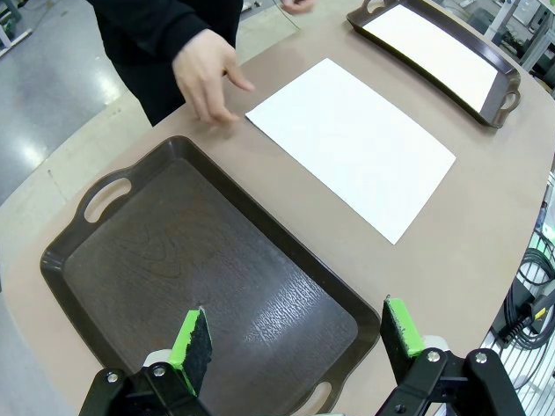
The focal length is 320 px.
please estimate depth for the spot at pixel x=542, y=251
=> 59.1 centimeters
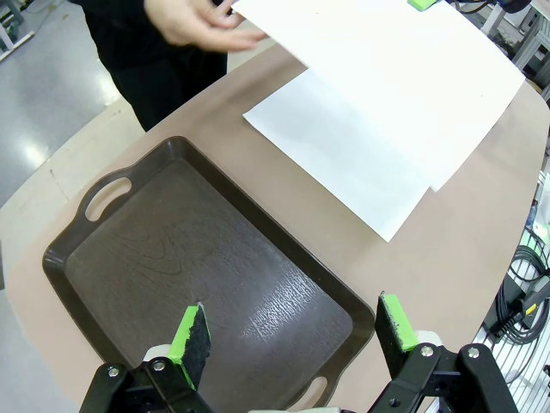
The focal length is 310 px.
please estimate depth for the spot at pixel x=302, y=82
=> 52.3 centimeters
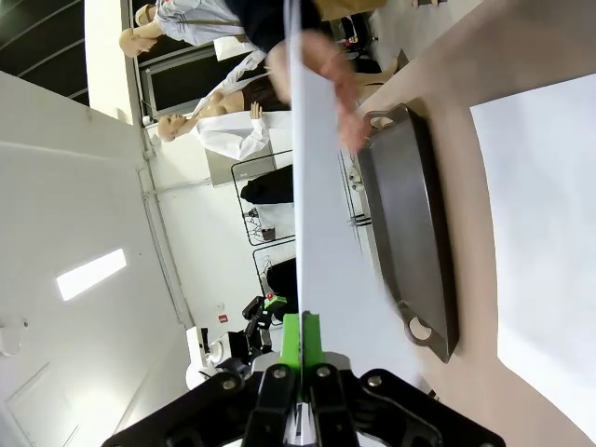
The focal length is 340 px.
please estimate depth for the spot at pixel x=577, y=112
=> 16.8 centimeters
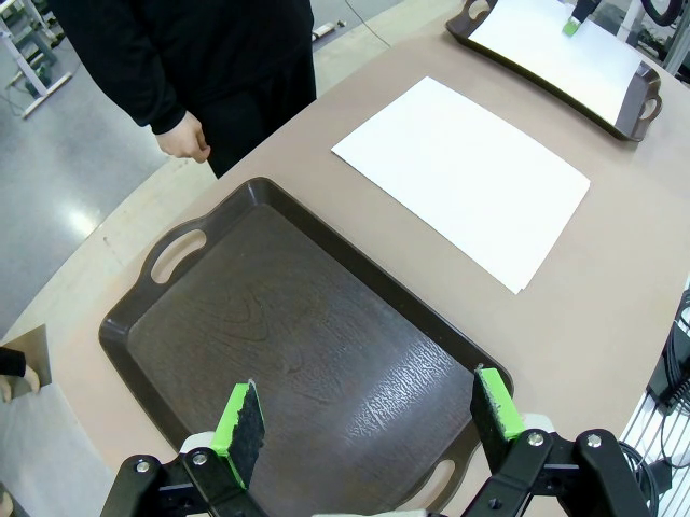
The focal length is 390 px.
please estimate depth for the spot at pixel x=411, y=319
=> 40.2 centimeters
